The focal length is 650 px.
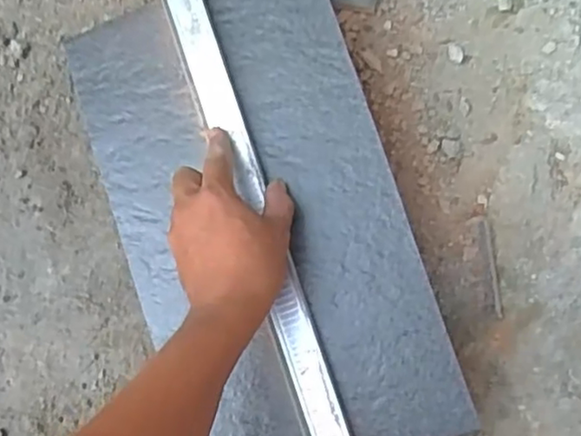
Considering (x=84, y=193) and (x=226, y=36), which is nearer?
(x=226, y=36)

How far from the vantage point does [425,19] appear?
59.4 cm

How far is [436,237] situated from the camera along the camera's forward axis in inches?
22.38

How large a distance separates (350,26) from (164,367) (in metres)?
0.373

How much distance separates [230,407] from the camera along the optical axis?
491 mm

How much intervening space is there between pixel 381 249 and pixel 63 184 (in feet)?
1.120

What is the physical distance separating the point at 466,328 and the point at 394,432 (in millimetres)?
133

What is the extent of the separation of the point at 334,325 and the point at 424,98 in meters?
0.222

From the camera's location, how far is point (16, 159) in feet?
2.179

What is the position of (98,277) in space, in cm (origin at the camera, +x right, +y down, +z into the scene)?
(-18.6, 5.9, 62.6)

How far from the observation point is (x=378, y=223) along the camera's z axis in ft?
1.620

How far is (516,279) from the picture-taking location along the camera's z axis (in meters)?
0.554

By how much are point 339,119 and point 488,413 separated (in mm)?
278

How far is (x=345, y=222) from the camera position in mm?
497

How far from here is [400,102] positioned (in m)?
0.582

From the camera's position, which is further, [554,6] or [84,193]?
[84,193]

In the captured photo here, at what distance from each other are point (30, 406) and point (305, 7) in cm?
44.8

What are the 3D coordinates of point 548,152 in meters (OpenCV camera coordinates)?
(0.214, -0.053, 0.552)

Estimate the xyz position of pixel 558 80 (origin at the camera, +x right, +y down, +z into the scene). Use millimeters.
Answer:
(219, -111, 550)

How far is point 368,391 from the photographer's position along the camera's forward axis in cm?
47.7
